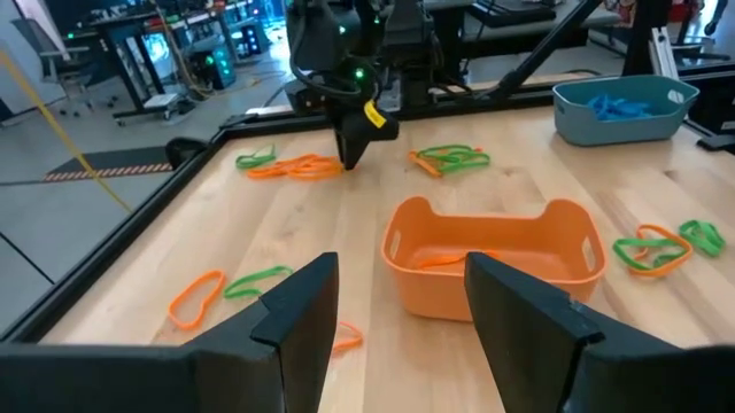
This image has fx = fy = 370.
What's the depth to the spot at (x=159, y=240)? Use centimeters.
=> Its depth is about 44.8 centimetres.
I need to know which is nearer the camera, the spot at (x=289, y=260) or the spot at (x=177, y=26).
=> Going with the spot at (x=289, y=260).
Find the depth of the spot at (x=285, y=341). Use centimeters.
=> About 6.1 centimetres.
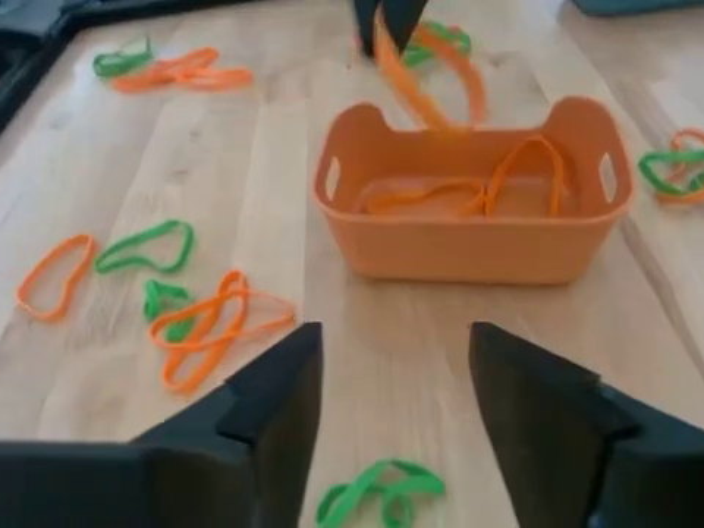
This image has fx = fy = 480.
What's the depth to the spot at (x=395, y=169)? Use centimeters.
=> Its depth is about 31.3 centimetres.
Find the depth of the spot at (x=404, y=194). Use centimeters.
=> About 30.9 centimetres.
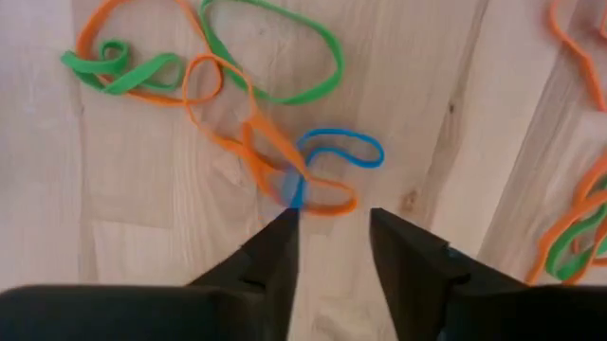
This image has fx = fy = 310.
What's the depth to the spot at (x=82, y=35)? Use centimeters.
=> Its depth is about 14.3 centimetres.
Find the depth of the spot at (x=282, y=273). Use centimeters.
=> About 7.4 centimetres.
